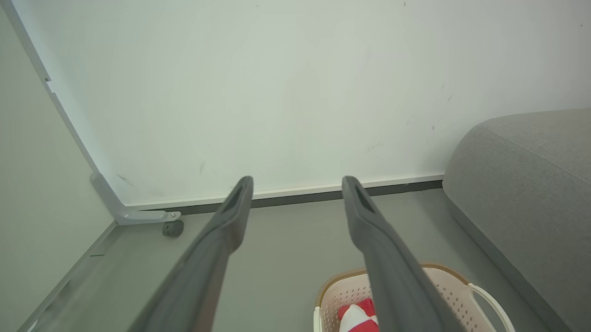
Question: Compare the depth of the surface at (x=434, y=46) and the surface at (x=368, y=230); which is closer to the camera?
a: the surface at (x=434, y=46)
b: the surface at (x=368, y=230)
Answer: b

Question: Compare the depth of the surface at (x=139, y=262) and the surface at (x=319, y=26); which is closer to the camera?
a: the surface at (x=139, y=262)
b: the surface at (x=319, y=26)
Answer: b

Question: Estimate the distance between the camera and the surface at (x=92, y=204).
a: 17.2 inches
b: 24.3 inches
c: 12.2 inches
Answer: b

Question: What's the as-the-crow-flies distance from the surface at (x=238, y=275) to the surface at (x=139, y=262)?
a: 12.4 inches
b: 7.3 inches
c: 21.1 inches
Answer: a

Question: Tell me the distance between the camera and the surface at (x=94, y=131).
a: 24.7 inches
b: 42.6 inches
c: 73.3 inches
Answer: a

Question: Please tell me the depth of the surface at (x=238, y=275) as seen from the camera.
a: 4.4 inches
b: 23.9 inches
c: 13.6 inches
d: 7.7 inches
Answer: b

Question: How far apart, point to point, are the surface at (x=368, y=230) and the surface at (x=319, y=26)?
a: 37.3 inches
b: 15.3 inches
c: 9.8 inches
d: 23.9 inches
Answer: d

